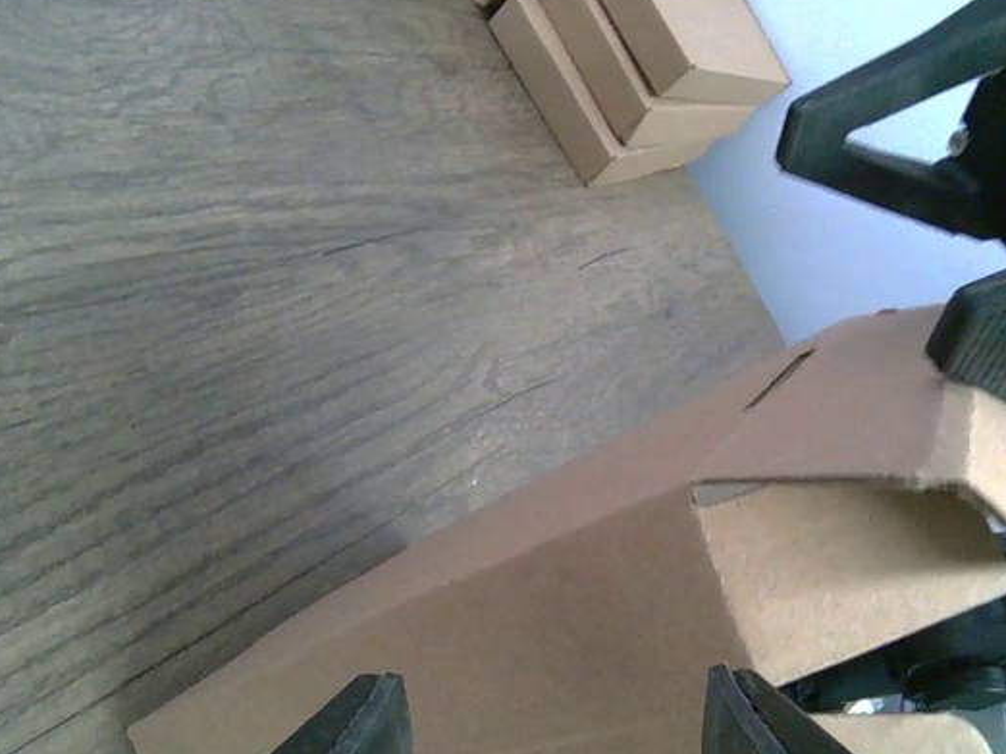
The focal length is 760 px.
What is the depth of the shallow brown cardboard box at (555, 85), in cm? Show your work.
True size: about 15.8 cm
Edges: (494, 33), (655, 171)
Size in pixels = sqrt((655 - 494)^2 + (171 - 33)^2) = 212 px
Distance from the camera = focal length * true size / size in pixels = 760 * 15.8 / 212 = 56.6 cm
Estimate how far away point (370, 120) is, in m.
0.412
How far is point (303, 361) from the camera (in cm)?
32.6
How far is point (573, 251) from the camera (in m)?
0.500
